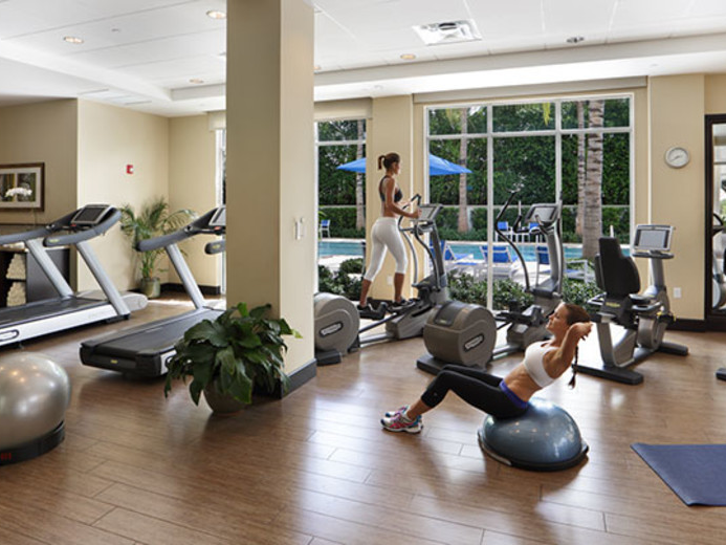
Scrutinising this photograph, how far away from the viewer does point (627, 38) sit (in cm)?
508

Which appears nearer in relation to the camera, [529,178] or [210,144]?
[529,178]

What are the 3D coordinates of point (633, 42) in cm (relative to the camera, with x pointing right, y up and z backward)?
(268, 228, -517)

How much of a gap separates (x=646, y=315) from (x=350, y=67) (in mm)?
4147

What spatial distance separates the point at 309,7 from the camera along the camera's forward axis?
403 cm

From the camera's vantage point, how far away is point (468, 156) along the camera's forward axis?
6916 millimetres

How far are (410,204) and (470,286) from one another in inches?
73.2

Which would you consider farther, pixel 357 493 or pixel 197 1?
pixel 197 1

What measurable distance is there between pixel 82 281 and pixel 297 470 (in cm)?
591

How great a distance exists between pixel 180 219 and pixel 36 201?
1909mm

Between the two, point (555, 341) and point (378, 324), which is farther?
point (378, 324)

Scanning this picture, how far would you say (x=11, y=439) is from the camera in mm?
2681

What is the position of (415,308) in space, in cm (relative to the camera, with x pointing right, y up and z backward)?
(56, -38, -561)

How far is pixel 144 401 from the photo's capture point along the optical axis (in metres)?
3.72

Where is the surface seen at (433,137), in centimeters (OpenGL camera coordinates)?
(93, 177, -694)

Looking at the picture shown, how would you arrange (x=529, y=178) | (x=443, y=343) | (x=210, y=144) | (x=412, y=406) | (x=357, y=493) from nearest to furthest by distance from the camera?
(x=357, y=493) < (x=412, y=406) < (x=443, y=343) < (x=529, y=178) < (x=210, y=144)

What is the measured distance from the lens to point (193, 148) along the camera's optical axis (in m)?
8.33

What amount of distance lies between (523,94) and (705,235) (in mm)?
2629

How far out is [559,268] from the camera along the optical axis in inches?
197

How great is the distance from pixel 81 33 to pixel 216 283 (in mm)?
4094

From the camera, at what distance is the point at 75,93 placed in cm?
690

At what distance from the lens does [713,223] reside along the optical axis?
227 inches

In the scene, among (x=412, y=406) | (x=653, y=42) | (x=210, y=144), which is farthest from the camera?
(x=210, y=144)
